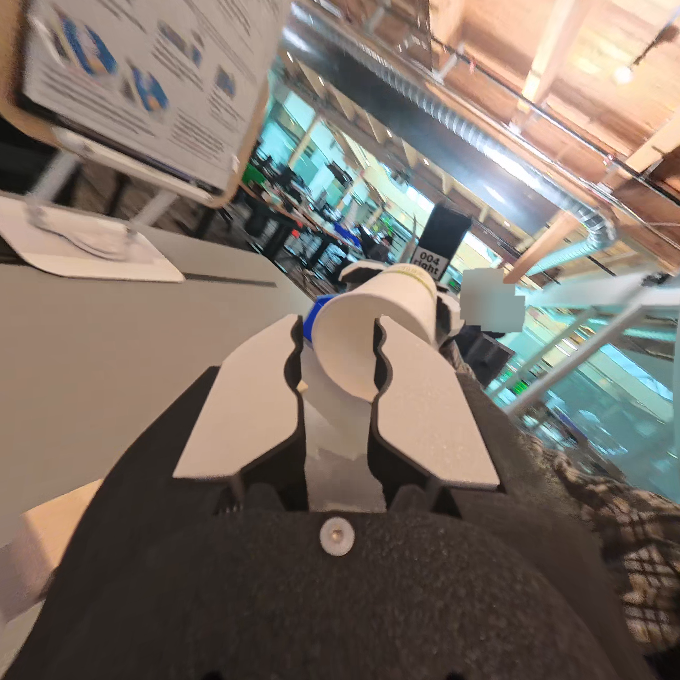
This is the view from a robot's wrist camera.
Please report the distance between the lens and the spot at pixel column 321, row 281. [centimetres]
461.6 cm
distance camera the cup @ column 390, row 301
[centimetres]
16.8 cm
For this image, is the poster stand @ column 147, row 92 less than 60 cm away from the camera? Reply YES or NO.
YES
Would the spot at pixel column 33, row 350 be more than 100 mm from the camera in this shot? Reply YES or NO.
YES
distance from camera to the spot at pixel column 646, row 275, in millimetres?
3417 mm
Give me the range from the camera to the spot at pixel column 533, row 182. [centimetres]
331.1 cm
